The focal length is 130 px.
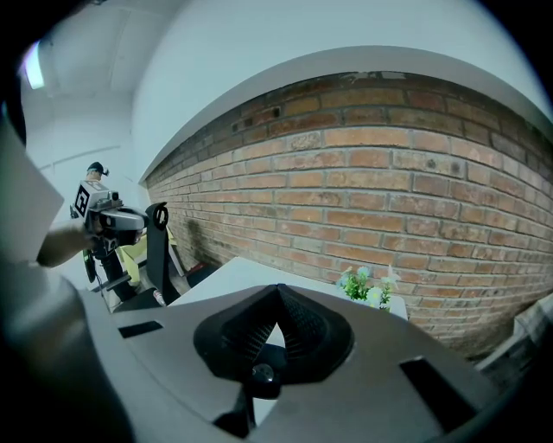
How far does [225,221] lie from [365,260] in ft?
2.151

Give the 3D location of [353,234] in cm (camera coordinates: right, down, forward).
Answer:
(23.7, 3.9, 37.5)

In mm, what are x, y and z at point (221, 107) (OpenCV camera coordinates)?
(-199, -401, 353)

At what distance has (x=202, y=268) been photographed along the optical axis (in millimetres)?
931

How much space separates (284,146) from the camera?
39.1cm

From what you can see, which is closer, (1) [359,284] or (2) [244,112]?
(1) [359,284]

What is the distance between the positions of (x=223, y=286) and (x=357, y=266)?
53.2 cm

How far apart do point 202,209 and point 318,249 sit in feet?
2.380

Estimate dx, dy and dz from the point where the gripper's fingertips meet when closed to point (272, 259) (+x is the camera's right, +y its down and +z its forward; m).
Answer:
(-0.018, 0.120, 0.481)

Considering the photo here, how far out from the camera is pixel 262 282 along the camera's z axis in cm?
52.0

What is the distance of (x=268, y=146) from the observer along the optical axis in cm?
41.9

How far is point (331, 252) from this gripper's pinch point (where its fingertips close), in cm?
38.4

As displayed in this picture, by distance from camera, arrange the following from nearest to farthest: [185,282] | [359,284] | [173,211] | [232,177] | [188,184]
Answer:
[359,284] → [232,177] → [188,184] → [173,211] → [185,282]

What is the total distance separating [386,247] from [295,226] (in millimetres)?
311

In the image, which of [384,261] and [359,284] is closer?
[359,284]

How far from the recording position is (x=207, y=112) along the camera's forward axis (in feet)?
1.199

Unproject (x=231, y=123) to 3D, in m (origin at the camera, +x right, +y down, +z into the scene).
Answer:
(-0.196, -0.412, 0.455)

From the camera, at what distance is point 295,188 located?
16.78 inches

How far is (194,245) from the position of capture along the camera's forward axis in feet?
3.423

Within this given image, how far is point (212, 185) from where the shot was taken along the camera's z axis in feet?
2.101

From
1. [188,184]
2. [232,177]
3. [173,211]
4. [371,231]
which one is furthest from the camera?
[173,211]

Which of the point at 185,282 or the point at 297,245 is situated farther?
the point at 185,282

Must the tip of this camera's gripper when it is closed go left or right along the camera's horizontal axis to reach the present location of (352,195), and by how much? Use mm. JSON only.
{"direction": "right", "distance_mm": 223}

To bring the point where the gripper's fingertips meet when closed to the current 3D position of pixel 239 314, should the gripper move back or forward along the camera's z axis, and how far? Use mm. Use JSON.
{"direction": "back", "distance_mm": 47}

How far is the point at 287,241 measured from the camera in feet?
1.685

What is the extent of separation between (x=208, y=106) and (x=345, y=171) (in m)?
0.489

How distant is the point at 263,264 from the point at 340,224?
0.419m
